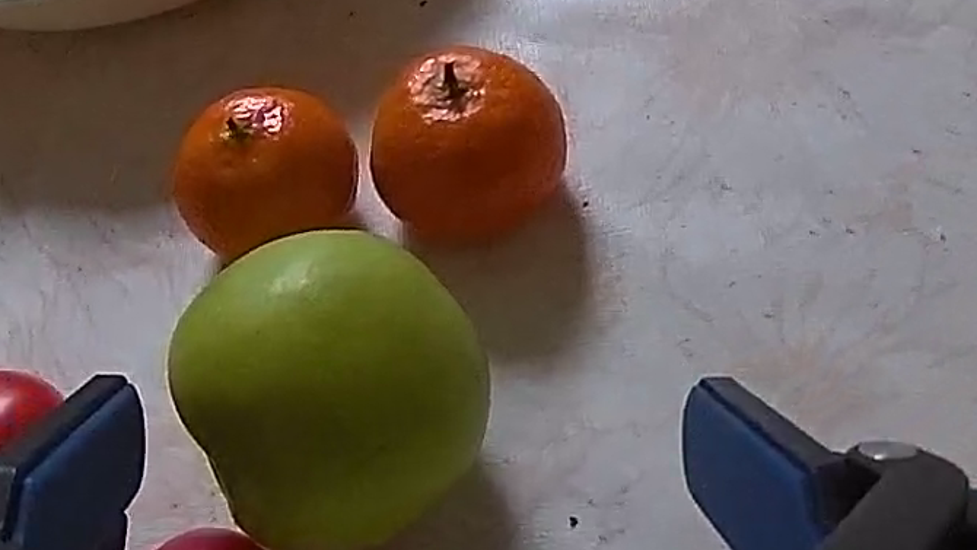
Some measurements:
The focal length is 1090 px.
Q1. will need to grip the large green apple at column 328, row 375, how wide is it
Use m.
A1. 0.047 meters

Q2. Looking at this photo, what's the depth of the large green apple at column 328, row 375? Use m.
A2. 0.160 meters

